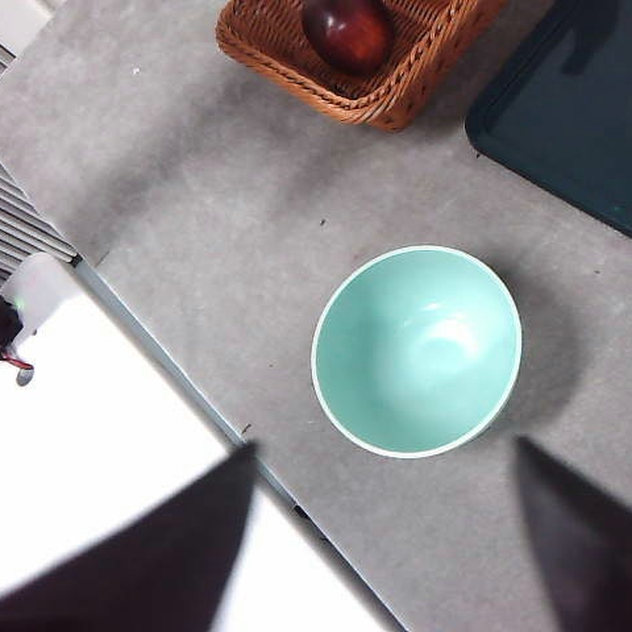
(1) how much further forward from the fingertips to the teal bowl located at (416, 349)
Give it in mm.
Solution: It's 236 mm.
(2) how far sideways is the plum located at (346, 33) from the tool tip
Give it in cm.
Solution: Around 2.6 cm to the left.
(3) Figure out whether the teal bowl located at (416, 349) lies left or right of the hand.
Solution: Hmm, right.
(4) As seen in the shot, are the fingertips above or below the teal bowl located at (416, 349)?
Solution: The fingertips appear below the teal bowl located at (416, 349) in the shot.
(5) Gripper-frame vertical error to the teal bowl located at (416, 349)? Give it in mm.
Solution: It's 84 mm down.
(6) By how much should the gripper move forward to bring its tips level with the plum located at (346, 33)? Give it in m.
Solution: Something like 0.365 m.
